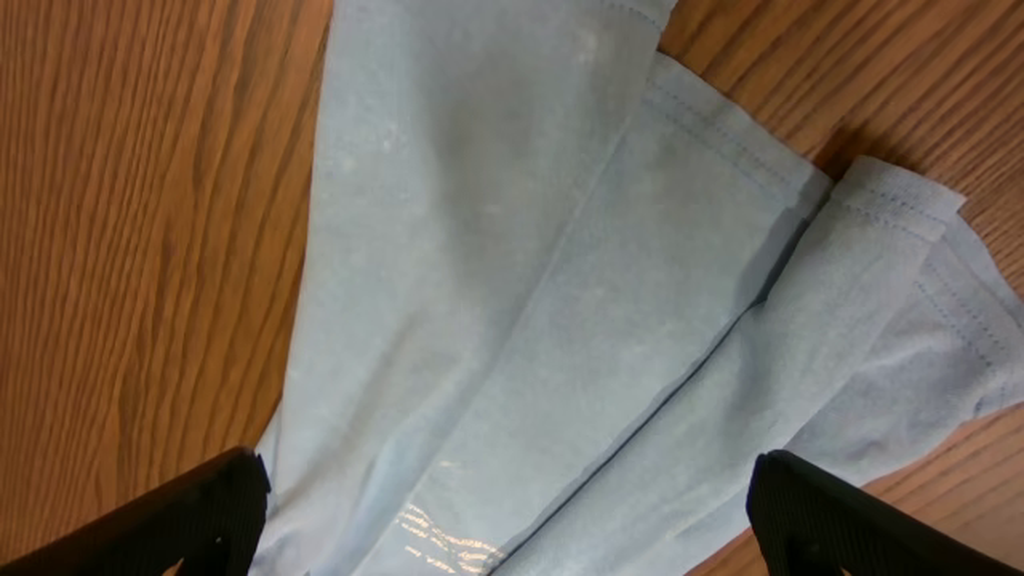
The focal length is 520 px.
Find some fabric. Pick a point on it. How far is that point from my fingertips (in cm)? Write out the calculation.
Where the fingertips would meet: pixel (506, 476), depth ≈ 9.5 cm
Fabric: pixel (573, 336), depth ≈ 21.2 cm
Forward = object depth - fingertip depth = 21.2 - 9.5 = 11.7 cm
Right of the fingertips ≈ 2.7 cm
Down from the fingertips ≈ -1.4 cm
Distance = √(forward² + right² + down²) = √(11.7² + 2.7² + (-1.4)²) = 12.1 cm
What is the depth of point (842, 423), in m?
0.198
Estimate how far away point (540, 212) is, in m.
0.188
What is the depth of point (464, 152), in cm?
18.2
